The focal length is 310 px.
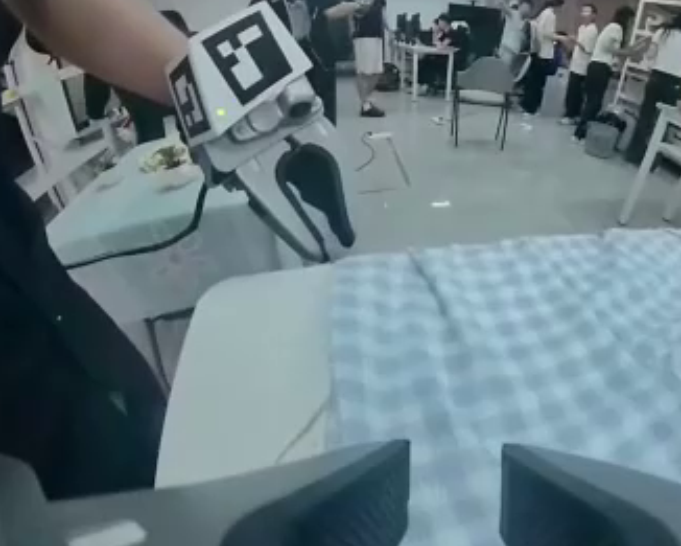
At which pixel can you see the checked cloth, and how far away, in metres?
(623, 350), 0.132 metres

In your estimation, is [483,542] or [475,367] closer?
[483,542]

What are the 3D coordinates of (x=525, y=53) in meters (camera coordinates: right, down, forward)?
(2.211, -3.065, 3.259)

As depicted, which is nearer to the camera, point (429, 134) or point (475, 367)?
point (475, 367)

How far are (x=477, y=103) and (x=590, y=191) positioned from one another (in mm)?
1256

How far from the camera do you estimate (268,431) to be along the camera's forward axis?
159mm

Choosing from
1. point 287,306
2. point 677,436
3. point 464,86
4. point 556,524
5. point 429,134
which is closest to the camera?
point 556,524

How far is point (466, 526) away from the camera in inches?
4.08

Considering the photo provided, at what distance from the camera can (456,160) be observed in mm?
2364

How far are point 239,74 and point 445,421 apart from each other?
9.82 inches

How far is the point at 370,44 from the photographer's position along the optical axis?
10.918 feet

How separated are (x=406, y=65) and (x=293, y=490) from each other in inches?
228.61

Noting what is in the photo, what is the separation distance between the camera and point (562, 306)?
0.17 m

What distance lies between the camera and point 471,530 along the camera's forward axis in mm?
102

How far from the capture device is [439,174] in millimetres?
2175

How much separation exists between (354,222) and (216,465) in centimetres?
20.9

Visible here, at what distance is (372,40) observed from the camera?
3.30 m

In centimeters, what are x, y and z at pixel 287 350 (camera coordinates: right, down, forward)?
(-3.4, 4.6, 19.7)
